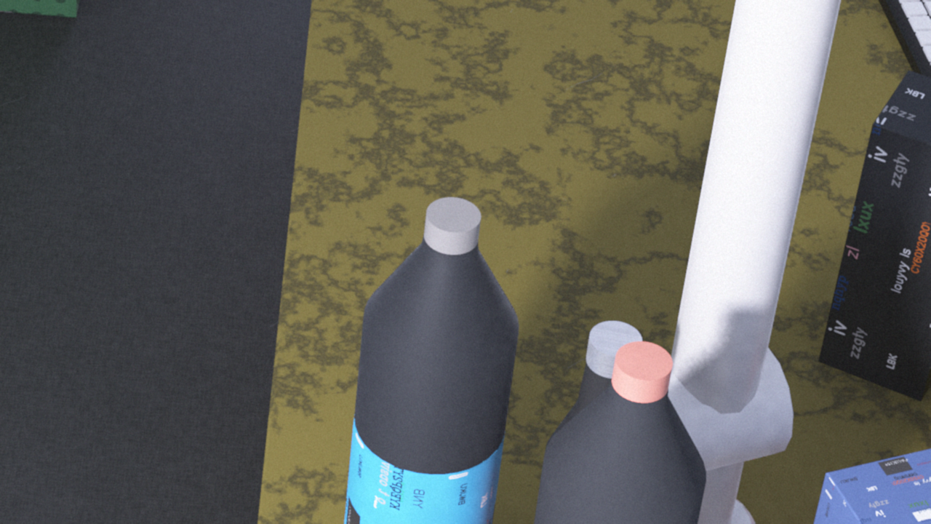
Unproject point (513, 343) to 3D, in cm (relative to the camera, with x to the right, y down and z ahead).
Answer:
(2.7, 4.5, 166.5)

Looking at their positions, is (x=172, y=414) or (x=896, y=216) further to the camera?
(x=172, y=414)

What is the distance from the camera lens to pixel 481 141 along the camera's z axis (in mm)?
2179

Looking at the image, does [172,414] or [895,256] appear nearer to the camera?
[895,256]

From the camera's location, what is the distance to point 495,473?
1.729 m

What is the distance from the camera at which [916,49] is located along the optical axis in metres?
2.293

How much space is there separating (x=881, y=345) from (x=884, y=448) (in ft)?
0.236

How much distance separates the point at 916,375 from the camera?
1.996 metres

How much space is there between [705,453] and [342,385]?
0.311 m

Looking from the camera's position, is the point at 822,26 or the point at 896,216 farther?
the point at 896,216

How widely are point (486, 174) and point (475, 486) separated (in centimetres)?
47.9

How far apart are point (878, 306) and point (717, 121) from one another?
0.380 m

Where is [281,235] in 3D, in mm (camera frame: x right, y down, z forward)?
(-187, -27, 3026)

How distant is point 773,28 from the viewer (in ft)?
5.154

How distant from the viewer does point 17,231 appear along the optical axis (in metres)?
2.994

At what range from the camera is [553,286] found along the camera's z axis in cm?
206.4

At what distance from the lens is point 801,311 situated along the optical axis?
206.7 centimetres
